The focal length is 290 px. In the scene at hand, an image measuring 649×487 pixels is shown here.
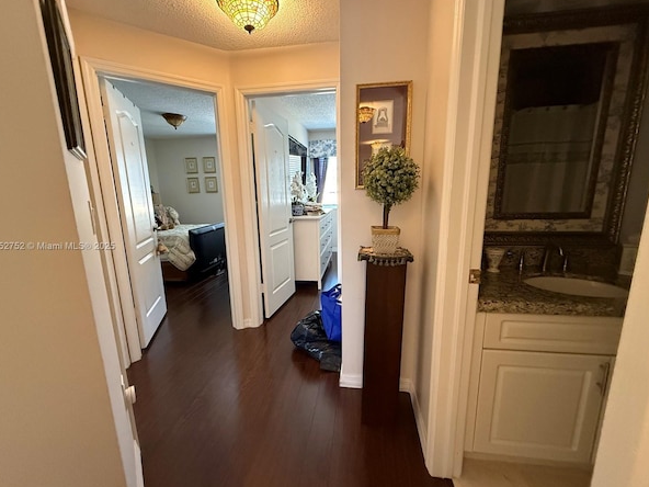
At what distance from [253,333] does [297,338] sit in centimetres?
49

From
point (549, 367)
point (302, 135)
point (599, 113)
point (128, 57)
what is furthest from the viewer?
point (302, 135)

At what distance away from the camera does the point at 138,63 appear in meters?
1.95

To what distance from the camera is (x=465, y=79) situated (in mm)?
976

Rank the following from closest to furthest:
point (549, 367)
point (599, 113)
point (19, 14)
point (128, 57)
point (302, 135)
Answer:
point (19, 14) → point (549, 367) → point (599, 113) → point (128, 57) → point (302, 135)

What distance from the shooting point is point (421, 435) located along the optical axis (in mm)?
1457

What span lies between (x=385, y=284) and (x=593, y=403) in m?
0.93

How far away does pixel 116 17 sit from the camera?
1.80 m

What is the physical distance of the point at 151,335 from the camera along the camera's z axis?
8.18ft

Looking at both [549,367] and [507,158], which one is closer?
[549,367]

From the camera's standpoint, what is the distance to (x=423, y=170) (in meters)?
1.57

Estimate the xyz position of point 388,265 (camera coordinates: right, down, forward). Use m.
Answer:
(0.31, 0.11, 1.40)

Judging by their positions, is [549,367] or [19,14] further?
[549,367]

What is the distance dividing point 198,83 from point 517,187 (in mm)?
2240

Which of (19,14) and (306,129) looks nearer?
(19,14)

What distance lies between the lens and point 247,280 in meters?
2.61

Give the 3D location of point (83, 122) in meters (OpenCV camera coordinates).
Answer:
(-1.44, -0.72, 1.75)

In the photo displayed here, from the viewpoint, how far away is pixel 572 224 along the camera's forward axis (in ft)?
4.84

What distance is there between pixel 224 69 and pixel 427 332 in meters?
2.37

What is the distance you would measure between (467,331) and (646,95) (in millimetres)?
1364

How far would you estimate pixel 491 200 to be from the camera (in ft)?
4.99

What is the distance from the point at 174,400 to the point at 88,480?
3.81 feet

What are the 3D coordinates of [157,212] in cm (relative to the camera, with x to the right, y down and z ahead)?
(-265, -49, 461)
